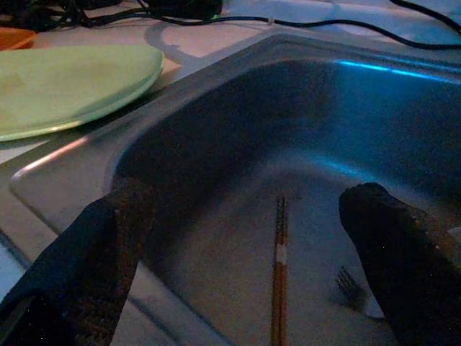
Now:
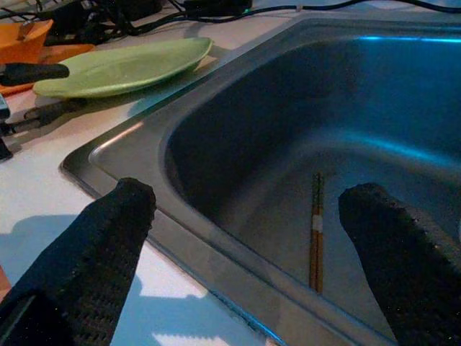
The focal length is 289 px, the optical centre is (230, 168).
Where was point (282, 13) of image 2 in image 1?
[252, 24]
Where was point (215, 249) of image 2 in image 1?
[170, 333]
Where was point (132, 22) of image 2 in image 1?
[86, 11]
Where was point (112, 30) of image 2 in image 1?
[60, 17]
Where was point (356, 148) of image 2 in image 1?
[322, 172]
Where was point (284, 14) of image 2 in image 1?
[255, 26]
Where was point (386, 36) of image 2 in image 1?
[358, 62]
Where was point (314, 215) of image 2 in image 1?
[277, 244]
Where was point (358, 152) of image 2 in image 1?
[323, 177]
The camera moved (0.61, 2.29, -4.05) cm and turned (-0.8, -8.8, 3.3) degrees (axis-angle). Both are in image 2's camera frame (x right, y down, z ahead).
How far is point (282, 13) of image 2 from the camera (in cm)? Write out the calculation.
Match in image 1: (252, 24)
Lens distortion: small
Corrected for the turn = (252, 24) rotated by (0.8, 8.8, -3.3) degrees = (289, 13)
Parallax in x = 289 − 282 = 7 px, too small to triangulate
Estimated depth ≈ 53.2 cm
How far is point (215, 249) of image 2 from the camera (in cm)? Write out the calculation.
Match in image 1: (170, 333)
Lens distortion: small
Corrected for the turn = (170, 333) rotated by (0.8, 8.8, -3.3) degrees = (225, 327)
Parallax in y = 327 − 249 = 78 px
Pixels from centre = 327 − 168 = 159 px
Depth = (focal length × move down − pixels from centre × move ahead) ÷ parallax = (289 × 2.29 − 159 × (-4.05)) ÷ 78 = (661.81 − (-643.95)) ÷ 78 = 1305.76 ÷ 78 = 16.7 cm
